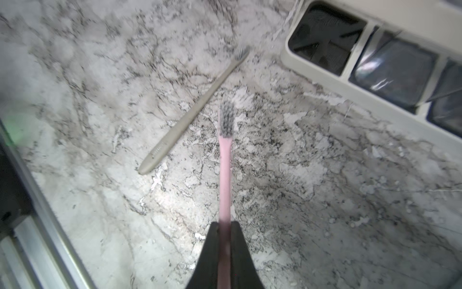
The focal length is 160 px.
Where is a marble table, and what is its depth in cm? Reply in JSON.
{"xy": [325, 187], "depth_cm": 16.8}
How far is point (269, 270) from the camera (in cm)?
15.7
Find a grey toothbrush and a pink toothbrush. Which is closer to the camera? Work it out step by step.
Grey toothbrush: at (190, 114), depth ≈ 18.7 cm
Pink toothbrush: at (225, 163), depth ≈ 9.3 cm
Comparison: 9.3 < 18.7
Closer to the camera: pink toothbrush
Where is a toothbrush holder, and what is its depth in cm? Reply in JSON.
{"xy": [312, 69], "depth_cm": 17.6}
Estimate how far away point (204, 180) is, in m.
0.178
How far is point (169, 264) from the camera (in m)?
0.164
